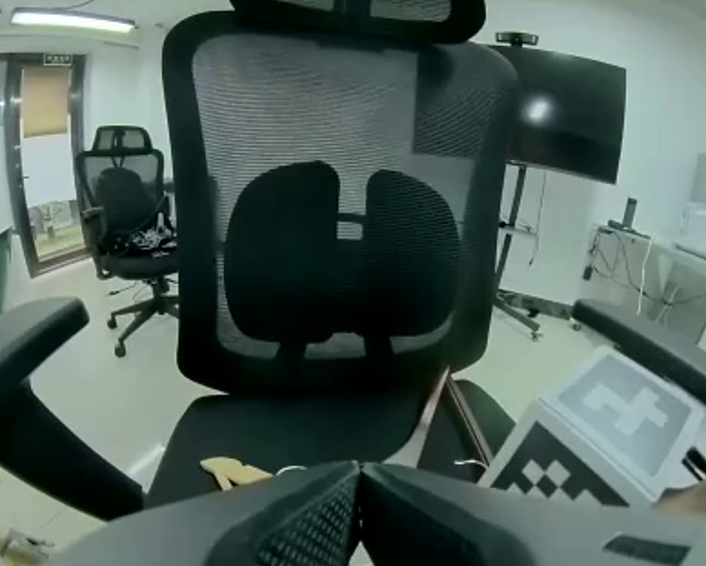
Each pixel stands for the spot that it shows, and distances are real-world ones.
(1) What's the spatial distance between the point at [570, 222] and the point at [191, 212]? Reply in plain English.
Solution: The direct distance between the point at [570, 222] and the point at [191, 212] works out to 2.65 meters.
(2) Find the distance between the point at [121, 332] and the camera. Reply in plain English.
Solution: Measured from the camera, the point at [121, 332] is 1.66 meters away.
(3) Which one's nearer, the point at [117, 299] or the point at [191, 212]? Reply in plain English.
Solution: Of the point at [117, 299] and the point at [191, 212], the one in front from the camera's view is the point at [191, 212].
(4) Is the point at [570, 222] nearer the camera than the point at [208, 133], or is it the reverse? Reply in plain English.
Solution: Between the point at [570, 222] and the point at [208, 133], the lens is nearest to the point at [208, 133].
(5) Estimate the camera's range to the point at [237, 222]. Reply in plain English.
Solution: The point at [237, 222] appears at a camera distance of 0.37 meters.
